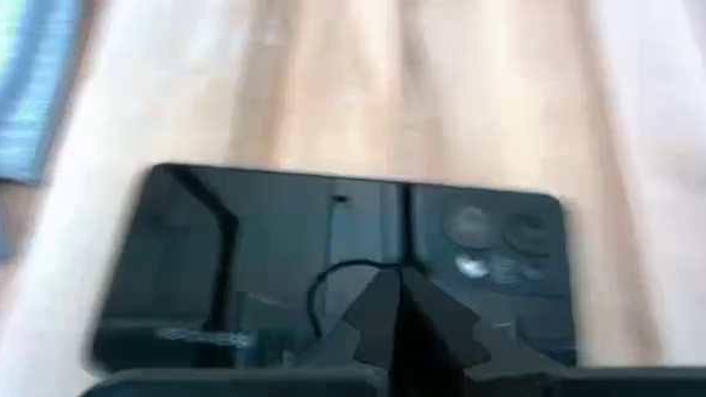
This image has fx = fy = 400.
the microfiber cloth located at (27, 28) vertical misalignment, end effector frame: 7.2 centimeters up
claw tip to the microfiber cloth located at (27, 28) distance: 18.1 centimeters
